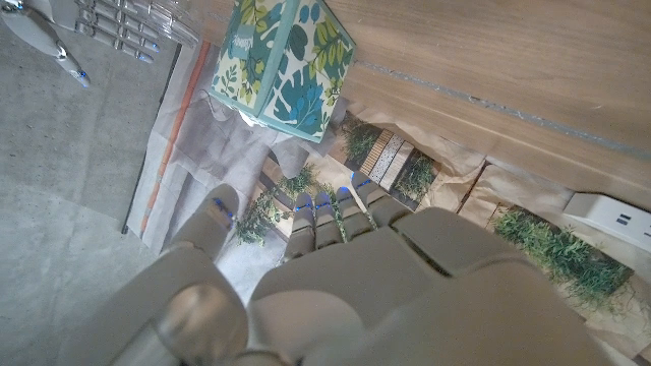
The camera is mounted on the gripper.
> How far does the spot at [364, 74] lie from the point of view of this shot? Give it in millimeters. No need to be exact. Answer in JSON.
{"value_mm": 383}
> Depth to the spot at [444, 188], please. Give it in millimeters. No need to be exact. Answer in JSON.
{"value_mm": 517}
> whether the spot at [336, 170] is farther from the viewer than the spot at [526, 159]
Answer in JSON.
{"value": true}
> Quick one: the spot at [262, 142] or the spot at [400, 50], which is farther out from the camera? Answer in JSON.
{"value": "spot at [262, 142]"}
